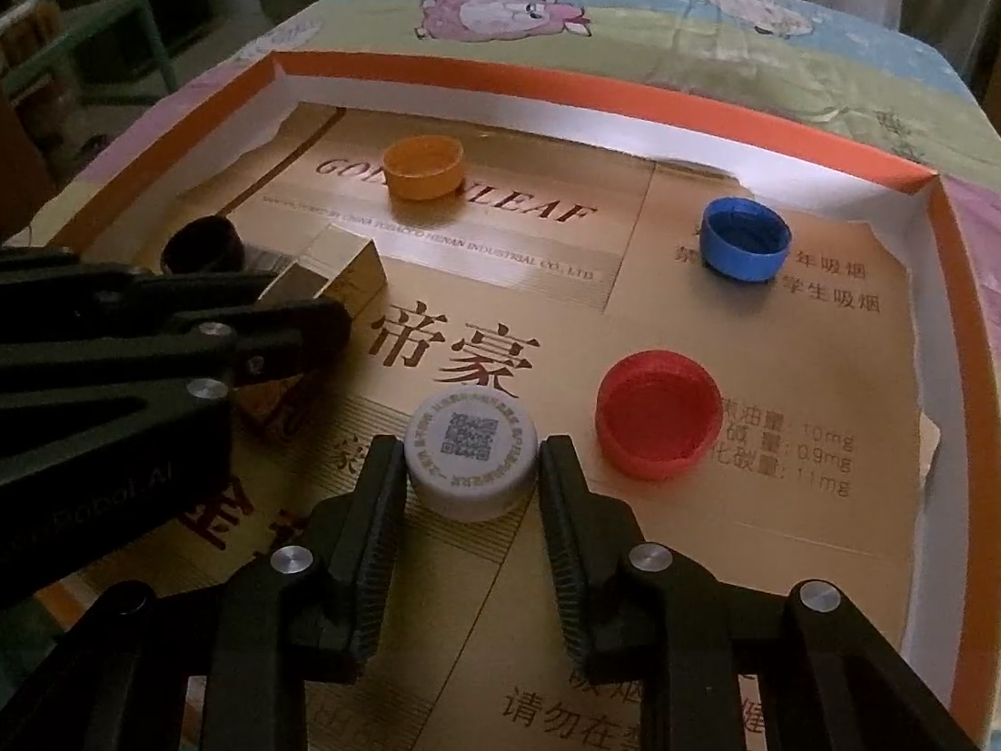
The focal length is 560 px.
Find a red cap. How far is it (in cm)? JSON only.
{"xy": [657, 412], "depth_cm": 12.5}
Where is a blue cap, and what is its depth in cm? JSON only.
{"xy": [746, 237], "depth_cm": 16.6}
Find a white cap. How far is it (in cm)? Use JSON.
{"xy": [470, 453], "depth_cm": 11.7}
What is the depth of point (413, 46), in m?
0.31
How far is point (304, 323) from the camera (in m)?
0.14
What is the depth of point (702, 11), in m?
0.34
